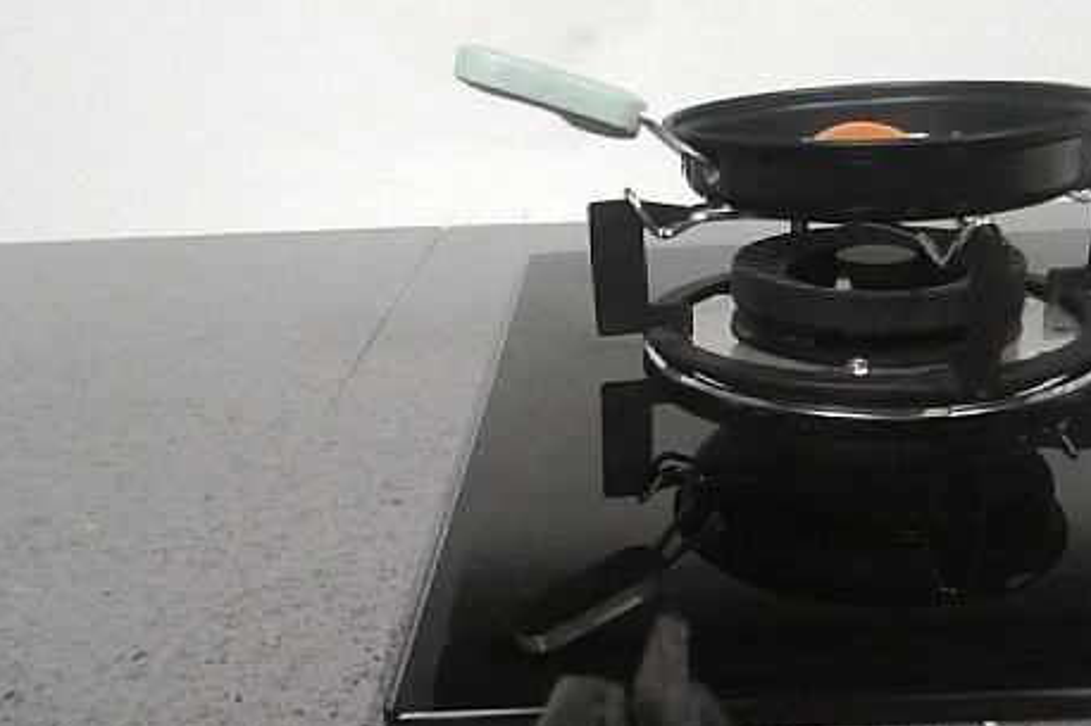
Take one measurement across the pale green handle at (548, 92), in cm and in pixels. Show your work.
Physical size ≈ 6.3 cm
Edges: (455, 63), (641, 121)
Apparent size = √((641 − 455)² + (121 − 63)²) = 195 px
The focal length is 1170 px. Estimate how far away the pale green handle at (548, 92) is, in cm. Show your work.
Depth = focal length × physical size / apparent size = 1170 × 6.3 / 195 = 37.8 cm
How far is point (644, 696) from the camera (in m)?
0.117
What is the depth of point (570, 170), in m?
0.698
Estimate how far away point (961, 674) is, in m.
0.256
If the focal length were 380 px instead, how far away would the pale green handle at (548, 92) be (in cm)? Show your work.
Depth = focal length × physical size / apparent size = 380 × 6.3 / 195 = 12.3 cm
